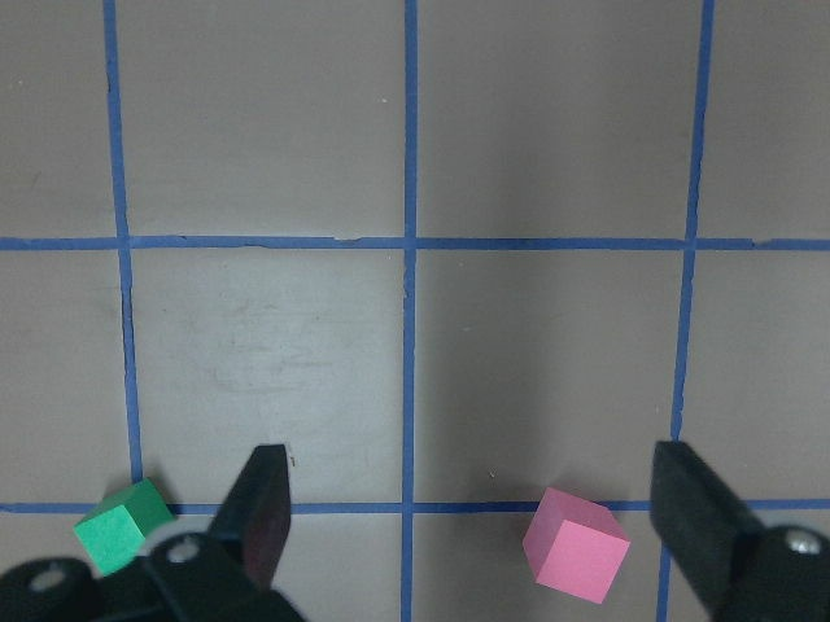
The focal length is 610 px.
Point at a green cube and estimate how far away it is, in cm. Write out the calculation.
Position in the image: (123, 525)
Opposite edges: (106, 498), (140, 548)
Apparent size = √((140 - 106)² + (548 - 498)²) = 60 px
Actual size ≈ 5.1 cm
Distance from the camera = focal length · actual size / apparent size = 610 · 5.1 / 60 = 51.9 cm
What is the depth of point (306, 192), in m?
0.499
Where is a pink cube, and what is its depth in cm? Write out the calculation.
Position in the image: (576, 543)
Opposite edges: (527, 528), (621, 564)
Apparent size = √((621 - 527)² + (564 - 528)²) = 101 px
Actual size ≈ 8.4 cm
Distance from the camera = focal length · actual size / apparent size = 610 · 8.4 / 101 = 50.7 cm
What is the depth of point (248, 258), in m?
0.506
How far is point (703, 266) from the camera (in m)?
0.518
